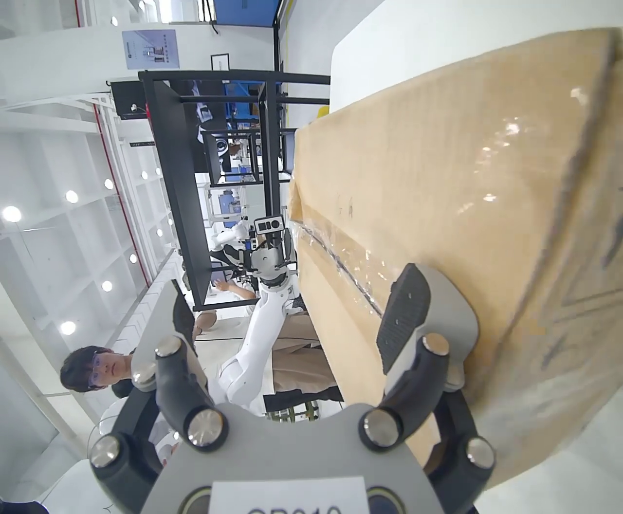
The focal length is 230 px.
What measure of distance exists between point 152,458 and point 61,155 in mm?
5288

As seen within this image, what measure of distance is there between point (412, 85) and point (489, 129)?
0.147 ft

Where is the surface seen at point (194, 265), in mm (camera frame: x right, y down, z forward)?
(-393, 22, 835)

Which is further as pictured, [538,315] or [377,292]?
[377,292]

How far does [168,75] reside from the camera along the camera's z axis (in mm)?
577

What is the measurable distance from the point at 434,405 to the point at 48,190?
502.3cm

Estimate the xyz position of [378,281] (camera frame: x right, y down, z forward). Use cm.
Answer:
(4.6, 1.4, 14.9)

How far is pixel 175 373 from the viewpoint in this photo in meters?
0.07

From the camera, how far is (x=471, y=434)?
0.07 meters

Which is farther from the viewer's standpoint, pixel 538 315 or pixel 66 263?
pixel 66 263

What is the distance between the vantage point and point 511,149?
0.07m

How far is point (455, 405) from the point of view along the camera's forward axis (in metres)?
0.07

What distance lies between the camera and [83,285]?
3677 mm

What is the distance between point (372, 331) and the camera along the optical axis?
17.1 centimetres

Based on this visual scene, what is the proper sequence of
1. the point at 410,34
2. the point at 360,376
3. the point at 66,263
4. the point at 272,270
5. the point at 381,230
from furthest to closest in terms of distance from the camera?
the point at 66,263 > the point at 272,270 > the point at 410,34 > the point at 360,376 > the point at 381,230

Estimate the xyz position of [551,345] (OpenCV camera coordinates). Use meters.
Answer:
(0.077, 0.026, 0.069)

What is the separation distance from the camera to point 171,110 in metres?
0.70

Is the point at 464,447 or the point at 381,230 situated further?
the point at 381,230

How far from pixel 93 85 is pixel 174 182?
3.33 meters

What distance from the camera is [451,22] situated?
22.9 cm

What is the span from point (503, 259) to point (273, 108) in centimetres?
80.4

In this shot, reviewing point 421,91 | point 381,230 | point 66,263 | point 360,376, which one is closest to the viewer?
point 421,91

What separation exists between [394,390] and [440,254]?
0.183ft
